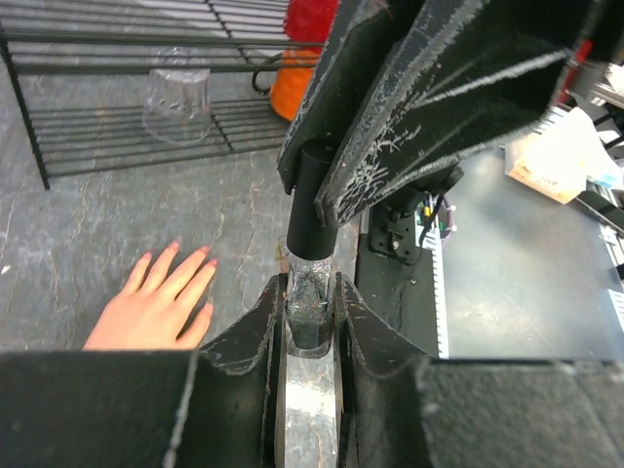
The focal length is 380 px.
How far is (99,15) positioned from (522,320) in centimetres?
77.7

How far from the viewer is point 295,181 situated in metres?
0.112

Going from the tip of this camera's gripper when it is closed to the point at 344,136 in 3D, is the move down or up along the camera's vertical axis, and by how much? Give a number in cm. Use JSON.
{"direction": "up", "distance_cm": 4.7}

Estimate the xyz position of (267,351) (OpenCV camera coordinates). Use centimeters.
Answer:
(-1.1, 2.6, 8.6)

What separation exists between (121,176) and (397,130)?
1.423 feet

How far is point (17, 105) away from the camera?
1.477ft

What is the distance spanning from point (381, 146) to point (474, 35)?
36 mm

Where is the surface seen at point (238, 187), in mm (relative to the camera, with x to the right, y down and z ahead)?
(-103, -62, 499)

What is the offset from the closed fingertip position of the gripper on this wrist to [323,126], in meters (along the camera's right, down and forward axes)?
(0.003, -0.049, -0.044)

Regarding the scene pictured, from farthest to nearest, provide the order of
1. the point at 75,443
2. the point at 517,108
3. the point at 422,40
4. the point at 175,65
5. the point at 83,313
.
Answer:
1. the point at 175,65
2. the point at 83,313
3. the point at 517,108
4. the point at 422,40
5. the point at 75,443

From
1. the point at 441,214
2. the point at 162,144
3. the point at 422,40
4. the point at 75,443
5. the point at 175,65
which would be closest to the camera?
the point at 75,443

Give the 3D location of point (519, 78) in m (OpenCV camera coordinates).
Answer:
(0.061, -0.047, 0.114)

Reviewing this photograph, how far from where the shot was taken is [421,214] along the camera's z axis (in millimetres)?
585

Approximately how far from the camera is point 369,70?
0.102m

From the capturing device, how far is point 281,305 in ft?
0.398

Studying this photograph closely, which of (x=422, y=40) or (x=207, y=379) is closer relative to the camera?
(x=207, y=379)

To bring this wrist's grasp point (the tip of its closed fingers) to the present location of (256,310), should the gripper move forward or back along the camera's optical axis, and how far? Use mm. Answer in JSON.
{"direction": "back", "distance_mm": 36}

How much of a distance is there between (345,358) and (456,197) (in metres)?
0.583

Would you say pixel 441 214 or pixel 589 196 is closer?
pixel 441 214

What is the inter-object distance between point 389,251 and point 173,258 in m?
0.276

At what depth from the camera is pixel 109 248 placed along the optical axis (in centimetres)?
39.9

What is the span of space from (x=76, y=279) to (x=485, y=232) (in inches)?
22.30

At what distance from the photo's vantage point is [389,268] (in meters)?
0.510

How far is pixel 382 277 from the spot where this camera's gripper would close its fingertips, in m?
0.363

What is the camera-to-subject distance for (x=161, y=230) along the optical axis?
430mm

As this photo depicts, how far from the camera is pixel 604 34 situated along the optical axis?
0.110m

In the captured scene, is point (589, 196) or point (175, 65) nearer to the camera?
point (175, 65)
